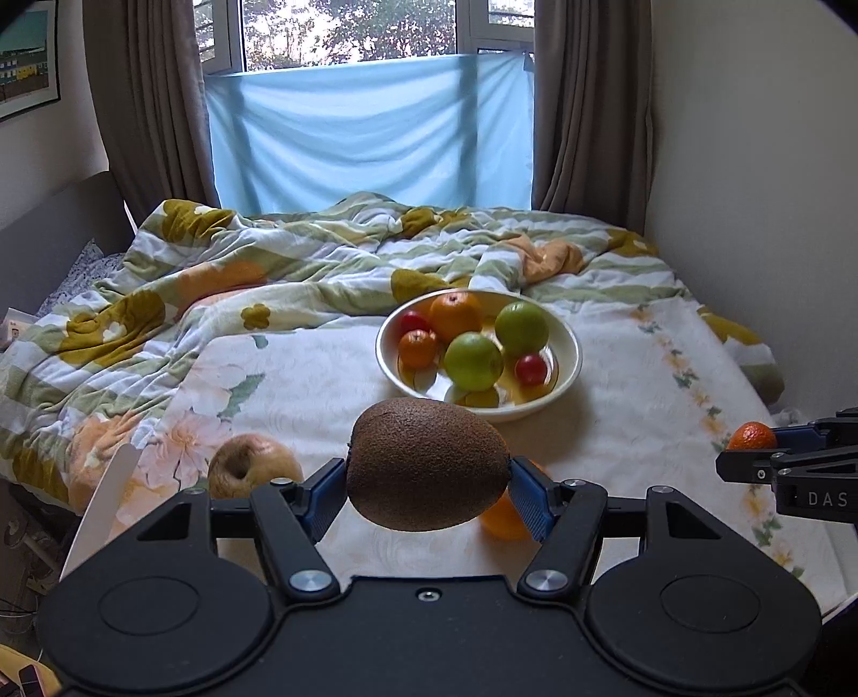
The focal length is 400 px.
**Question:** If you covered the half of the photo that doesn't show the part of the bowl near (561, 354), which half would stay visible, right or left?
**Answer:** right

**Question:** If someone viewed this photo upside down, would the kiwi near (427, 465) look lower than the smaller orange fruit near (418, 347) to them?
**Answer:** no

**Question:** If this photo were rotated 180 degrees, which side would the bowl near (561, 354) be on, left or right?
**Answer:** left

